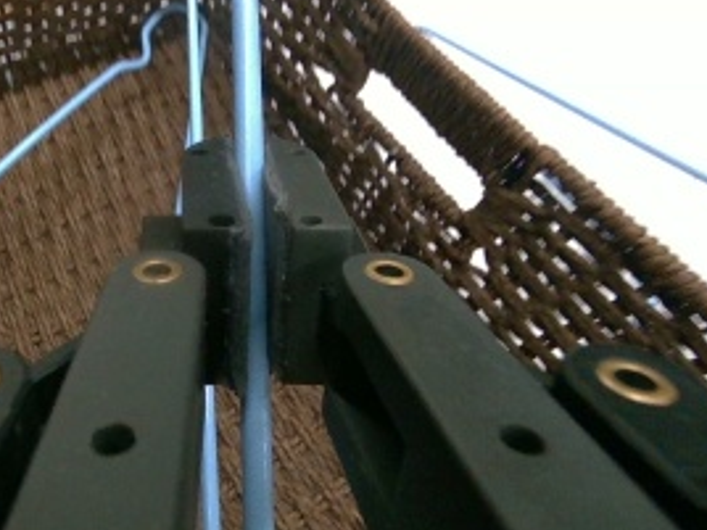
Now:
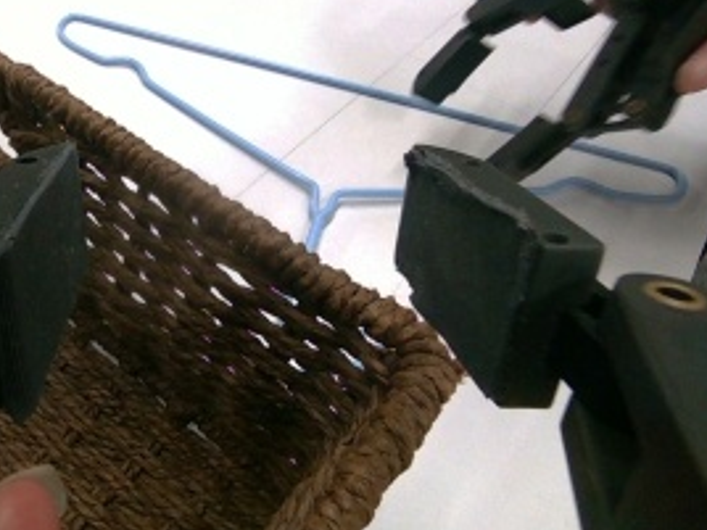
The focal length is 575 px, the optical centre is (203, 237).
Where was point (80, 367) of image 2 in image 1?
hidden
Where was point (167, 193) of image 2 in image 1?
[687, 306]
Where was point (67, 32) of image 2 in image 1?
hidden
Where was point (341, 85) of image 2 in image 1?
[672, 160]
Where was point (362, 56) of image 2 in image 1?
[697, 133]
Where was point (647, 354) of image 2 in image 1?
on the gripper
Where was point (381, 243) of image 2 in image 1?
hidden
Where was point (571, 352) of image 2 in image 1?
on the gripper
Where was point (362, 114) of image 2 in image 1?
[692, 197]
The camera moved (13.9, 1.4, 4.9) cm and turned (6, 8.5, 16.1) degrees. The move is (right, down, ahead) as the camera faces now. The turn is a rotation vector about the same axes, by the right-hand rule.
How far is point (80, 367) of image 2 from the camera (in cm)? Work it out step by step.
In image 1: hidden, so can't triangulate
Estimated depth ≈ 23.3 cm
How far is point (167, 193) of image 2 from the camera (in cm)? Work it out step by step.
In image 1: (687, 306)
Lens distortion: small
Corrected for the turn = (687, 306) rotated by (-6, -8.5, -16.1) degrees = (567, 243)
Shift in x = 567 − 167 = 400 px
Pixels from centre = 567 − 203 = 364 px
Depth = (focal length × move right − pixels from centre × move ahead) ÷ shift = (575 × 13.9 − 364 × 4.9) ÷ 400 = (7992.5 − 1783.6) ÷ 400 = 6208.9 ÷ 400 = 15.5 cm
